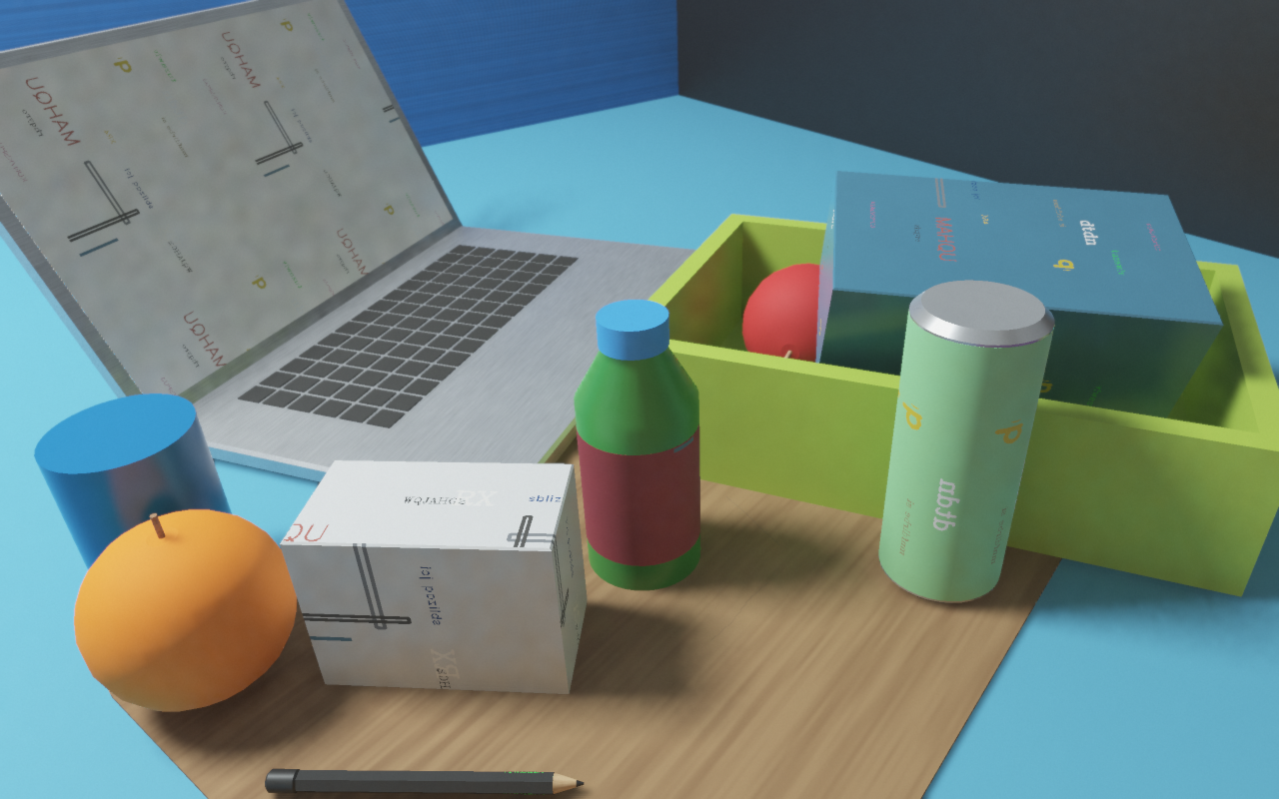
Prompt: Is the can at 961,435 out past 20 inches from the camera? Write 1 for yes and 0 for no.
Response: 0

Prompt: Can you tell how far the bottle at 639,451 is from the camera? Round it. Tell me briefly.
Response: The z-distance from the camera to the bottle at 639,451 is 15 inches.

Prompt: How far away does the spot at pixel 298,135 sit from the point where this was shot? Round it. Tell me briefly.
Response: From where the picture was taken, the spot at pixel 298,135 is about 26 inches away.

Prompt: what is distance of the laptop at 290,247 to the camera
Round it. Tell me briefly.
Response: The laptop at 290,247 sits 25 inches from the camera.

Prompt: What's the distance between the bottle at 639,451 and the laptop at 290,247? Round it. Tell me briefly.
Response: The bottle at 639,451 and the laptop at 290,247 sit about 15 inches from each other.

